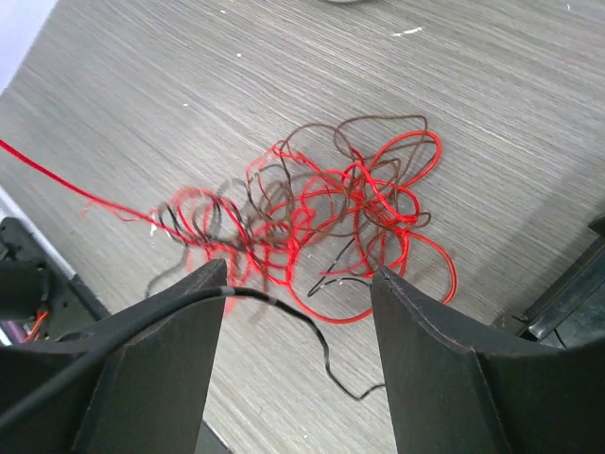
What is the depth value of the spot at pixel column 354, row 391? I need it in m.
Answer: 0.284m
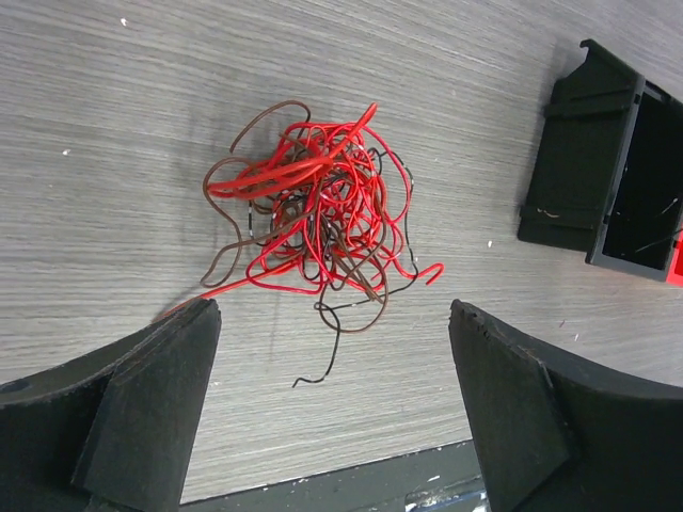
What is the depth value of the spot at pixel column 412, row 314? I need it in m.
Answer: 0.338m
